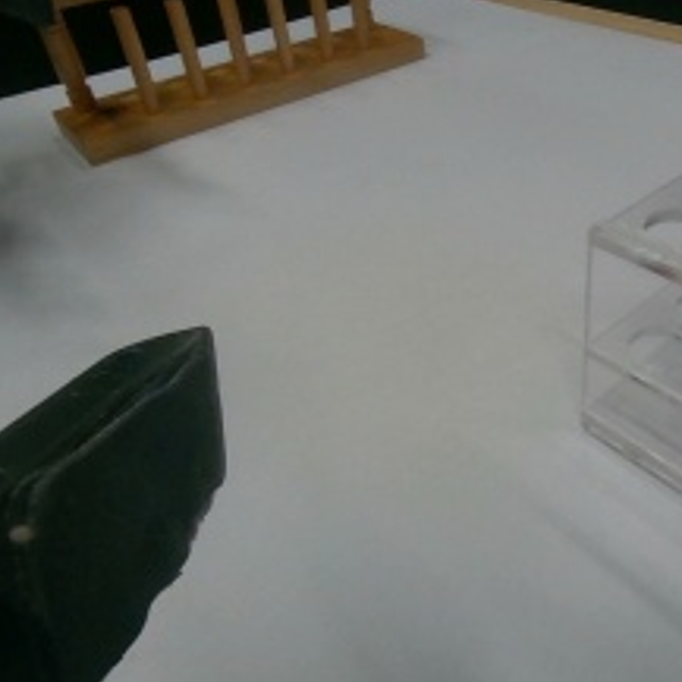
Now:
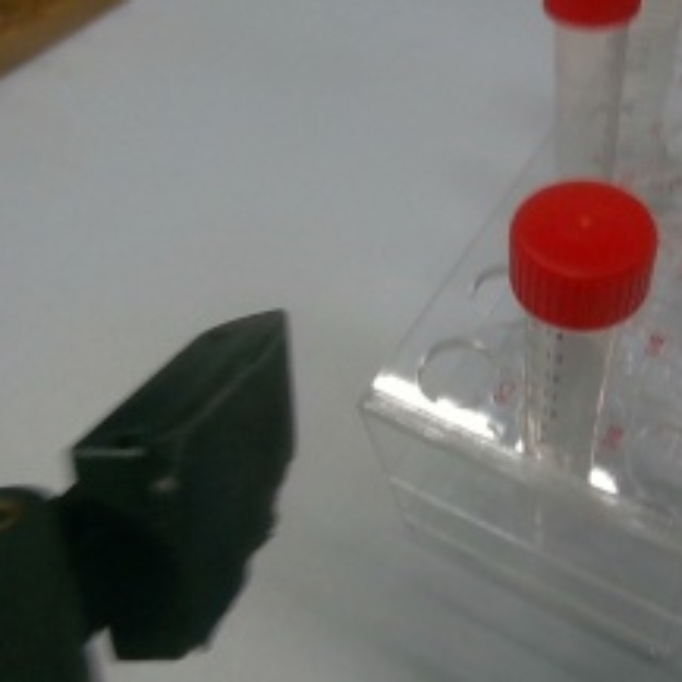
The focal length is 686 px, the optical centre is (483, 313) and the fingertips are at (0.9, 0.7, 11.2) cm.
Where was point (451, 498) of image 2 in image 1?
[641, 365]
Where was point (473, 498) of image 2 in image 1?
[662, 364]
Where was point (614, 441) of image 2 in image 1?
out of view
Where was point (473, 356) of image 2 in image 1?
out of view
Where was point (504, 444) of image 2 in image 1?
out of view
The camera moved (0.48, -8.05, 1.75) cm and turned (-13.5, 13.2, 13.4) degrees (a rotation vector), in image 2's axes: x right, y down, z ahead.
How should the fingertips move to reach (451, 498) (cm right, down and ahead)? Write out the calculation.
In image 1: (641, 365)
Lens distortion: small
Corrected for the turn = (641, 365) rotated by (13.5, -13.2, -13.4) degrees = (471, 184)
Parallax in y = 184 - 498 = -314 px
Pixels from centre = 184 - 313 = -129 px
Depth = (focal length * move down - pixels from centre * move ahead) / parallax = (686 * (-8.05) - (-129) * 1.75) / (-314) = (-5522.3 - (-225.75)) / (-314) = -5296.55 / (-314) = 16.9 cm
Right of the camera = (x - centre x) * depth / focal length = (451 - 483) * 16.9 / 686 = -0.8 cm
Down from the camera = (y - centre y) * depth / focal length = (498 - 313) * 16.9 / 686 = 4.6 cm
From the fingertips = (right, down, depth) - fingertips = (-0.8, 4.6, 16.9) - (0.9, 0.7, 11.2) = (-1.7, 3.9, 5.7) cm
Would closing now pinch that exact spot? no
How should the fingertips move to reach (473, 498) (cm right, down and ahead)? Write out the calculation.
In image 1: (662, 364)
Lens distortion: small
Corrected for the turn = (662, 364) rotated by (13.5, -13.2, -13.4) degrees = (490, 179)
Parallax in y = 179 - 498 = -319 px
Pixels from centre = 179 - 313 = -134 px
Depth = (focal length * move down - pixels from centre * move ahead) / parallax = (686 * (-8.05) - (-134) * 1.75) / (-319) = (-5522.3 - (-234.5)) / (-319) = -5287.8 / (-319) = 16.6 cm
Right of the camera = (x - centre x) * depth / focal length = (473 - 483) * 16.6 / 686 = -0.2 cm
Down from the camera = (y - centre y) * depth / focal length = (498 - 313) * 16.6 / 686 = 4.5 cm
From the fingertips = (right, down, depth) - fingertips = (-0.2, 4.5, 16.6) - (0.9, 0.7, 11.2) = (-1.1, 3.8, 5.4) cm
Would closing now pinch that exact spot? no
